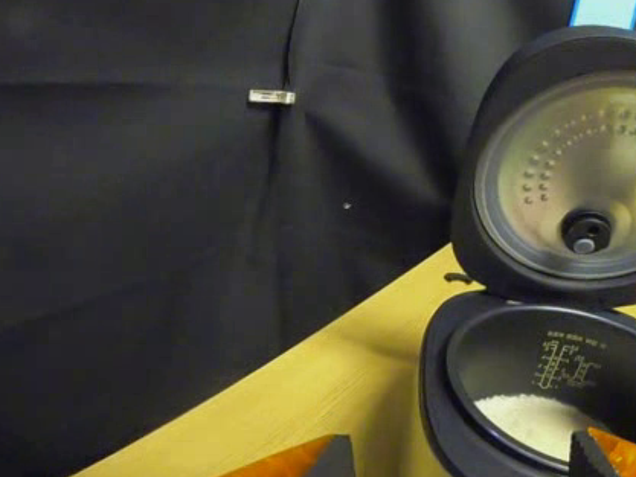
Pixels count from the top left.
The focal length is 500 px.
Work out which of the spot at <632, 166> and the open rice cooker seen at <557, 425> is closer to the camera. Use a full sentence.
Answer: Looking at the spot at <632, 166> and the open rice cooker seen at <557, 425>, what sits nearer the lens is the spot at <632, 166>.
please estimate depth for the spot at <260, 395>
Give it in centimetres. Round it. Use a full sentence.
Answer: Looking through the camera, the spot at <260, 395> is about 46 centimetres away.
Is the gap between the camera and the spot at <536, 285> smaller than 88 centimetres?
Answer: yes
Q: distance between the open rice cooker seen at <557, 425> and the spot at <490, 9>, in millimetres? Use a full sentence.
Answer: The straight-line distance between the open rice cooker seen at <557, 425> and the spot at <490, 9> is 781 millimetres.
